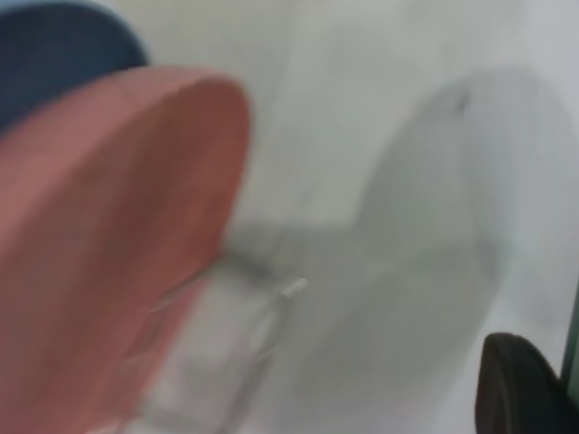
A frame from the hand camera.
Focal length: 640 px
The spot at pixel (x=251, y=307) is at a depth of 31.0 centimeters.
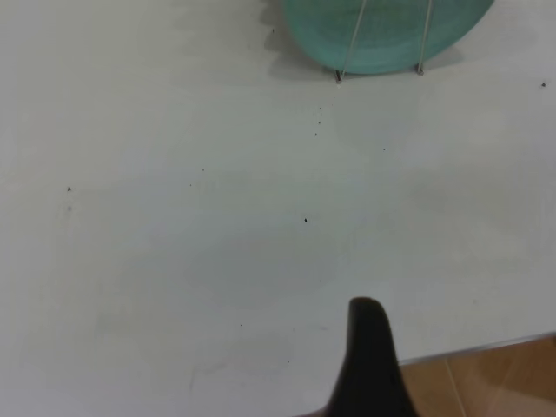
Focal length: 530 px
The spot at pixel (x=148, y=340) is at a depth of 42.6 centimeters.
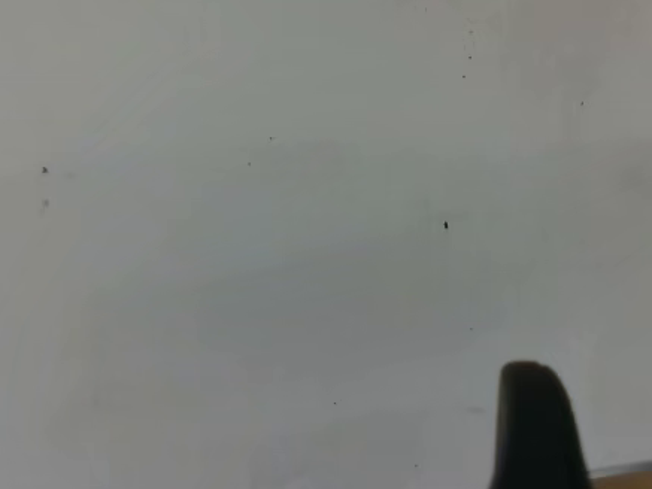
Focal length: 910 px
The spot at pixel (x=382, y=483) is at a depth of 42.0 centimeters.
